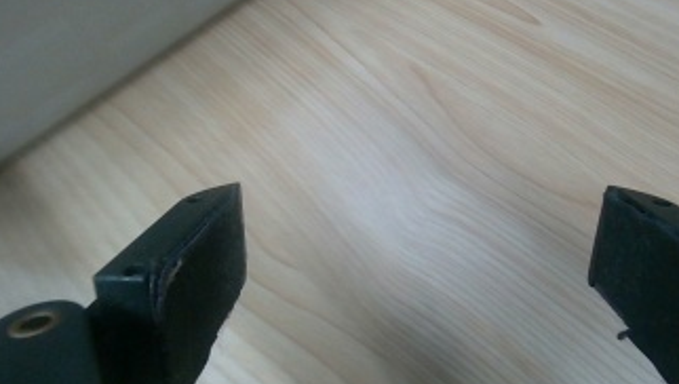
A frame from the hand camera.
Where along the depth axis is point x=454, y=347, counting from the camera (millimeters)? 139
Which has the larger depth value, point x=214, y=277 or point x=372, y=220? point x=372, y=220
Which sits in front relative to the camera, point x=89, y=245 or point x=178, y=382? point x=178, y=382
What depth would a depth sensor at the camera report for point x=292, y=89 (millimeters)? 199
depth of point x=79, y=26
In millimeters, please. 179
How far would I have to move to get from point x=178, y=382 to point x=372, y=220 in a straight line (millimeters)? 102
